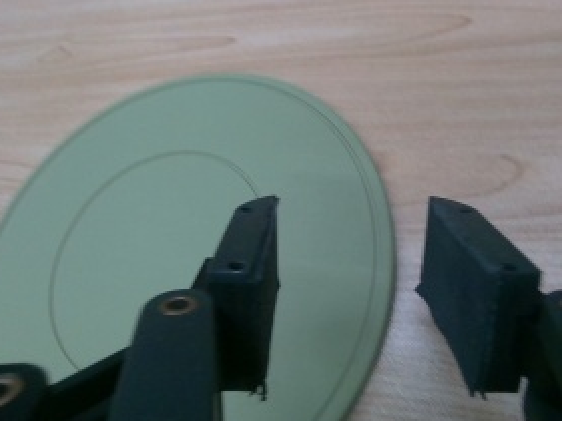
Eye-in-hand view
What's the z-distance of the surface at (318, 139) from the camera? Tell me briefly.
The camera sees the surface at (318, 139) at a depth of 15.5 centimetres.
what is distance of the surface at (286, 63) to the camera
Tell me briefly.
In this image, the depth of the surface at (286, 63) is roughly 17.9 centimetres.
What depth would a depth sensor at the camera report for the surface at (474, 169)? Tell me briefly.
In this image, the depth of the surface at (474, 169) is roughly 13.5 centimetres.
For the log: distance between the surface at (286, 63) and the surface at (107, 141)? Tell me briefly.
The distance of the surface at (286, 63) from the surface at (107, 141) is about 8.0 centimetres.
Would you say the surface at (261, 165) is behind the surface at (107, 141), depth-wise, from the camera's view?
no
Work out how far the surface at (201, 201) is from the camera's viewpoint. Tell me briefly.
Measured from the camera, the surface at (201, 201) is 15.7 centimetres away.
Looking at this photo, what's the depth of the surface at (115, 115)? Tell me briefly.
The camera is separated from the surface at (115, 115) by 19.0 centimetres.
